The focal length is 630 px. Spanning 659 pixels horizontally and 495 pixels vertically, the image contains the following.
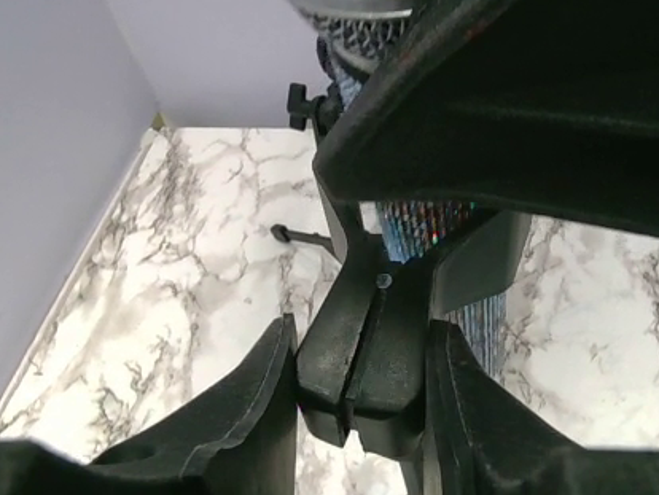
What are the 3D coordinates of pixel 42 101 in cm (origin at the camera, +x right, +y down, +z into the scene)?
(-24.6, -12.6, 56.7)

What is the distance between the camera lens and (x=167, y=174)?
26.02 inches

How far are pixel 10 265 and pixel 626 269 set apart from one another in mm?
504

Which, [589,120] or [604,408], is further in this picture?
[604,408]

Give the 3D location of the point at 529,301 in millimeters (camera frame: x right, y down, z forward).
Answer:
(159, 43, 483)

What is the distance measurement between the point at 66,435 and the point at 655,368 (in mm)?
439

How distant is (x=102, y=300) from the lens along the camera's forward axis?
1.855ft

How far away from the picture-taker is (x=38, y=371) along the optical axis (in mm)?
527

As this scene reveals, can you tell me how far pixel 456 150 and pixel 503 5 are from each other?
34 millimetres

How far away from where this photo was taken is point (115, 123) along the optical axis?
2.201 ft

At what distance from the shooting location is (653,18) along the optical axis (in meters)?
0.08

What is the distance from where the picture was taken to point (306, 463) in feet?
1.42

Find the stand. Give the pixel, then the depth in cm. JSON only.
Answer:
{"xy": [363, 347], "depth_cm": 13.4}

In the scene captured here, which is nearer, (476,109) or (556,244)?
(476,109)

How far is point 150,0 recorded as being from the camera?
64.0 cm

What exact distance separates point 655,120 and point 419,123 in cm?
3.7

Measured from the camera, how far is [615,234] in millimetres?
510

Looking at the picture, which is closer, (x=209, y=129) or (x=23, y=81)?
(x=23, y=81)
